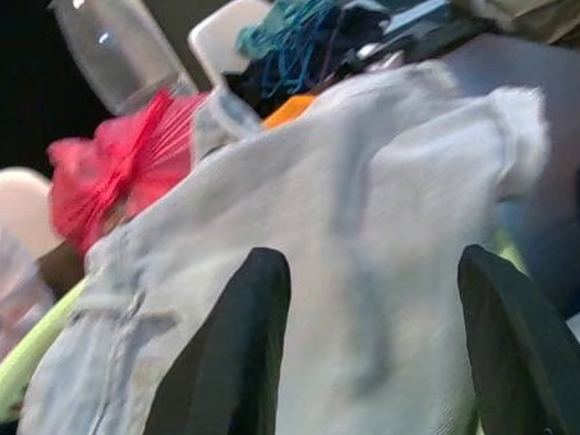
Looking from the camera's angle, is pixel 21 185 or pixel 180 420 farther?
pixel 21 185

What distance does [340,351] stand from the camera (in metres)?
0.203

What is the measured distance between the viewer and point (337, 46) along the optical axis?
105.3cm

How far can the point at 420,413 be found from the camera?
0.557 feet

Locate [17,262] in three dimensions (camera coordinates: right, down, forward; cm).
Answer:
(-27.0, 4.4, 53.6)

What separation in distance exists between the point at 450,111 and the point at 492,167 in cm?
5.8

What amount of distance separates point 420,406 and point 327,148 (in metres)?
0.128

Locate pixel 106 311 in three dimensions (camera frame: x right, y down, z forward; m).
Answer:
(-0.094, 0.048, 0.275)

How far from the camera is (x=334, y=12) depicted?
1.102m

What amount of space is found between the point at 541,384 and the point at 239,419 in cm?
3.9

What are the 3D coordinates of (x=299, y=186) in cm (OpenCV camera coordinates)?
(0.5, -1.5, 24.7)

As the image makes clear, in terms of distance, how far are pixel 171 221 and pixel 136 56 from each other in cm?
29.4

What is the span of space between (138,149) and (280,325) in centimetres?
37.2

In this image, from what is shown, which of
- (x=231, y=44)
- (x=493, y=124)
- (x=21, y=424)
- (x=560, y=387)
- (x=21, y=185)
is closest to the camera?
(x=560, y=387)

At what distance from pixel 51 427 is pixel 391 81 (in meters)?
0.248

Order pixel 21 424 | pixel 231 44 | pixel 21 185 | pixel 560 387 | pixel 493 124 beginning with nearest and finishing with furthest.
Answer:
pixel 560 387 < pixel 493 124 < pixel 21 424 < pixel 21 185 < pixel 231 44

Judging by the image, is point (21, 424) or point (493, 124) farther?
point (21, 424)

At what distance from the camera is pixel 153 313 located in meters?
0.259

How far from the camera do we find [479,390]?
9.0cm

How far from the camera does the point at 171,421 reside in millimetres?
67

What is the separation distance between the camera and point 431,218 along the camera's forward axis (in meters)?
0.203

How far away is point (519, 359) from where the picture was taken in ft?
0.235

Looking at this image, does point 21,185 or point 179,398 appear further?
point 21,185
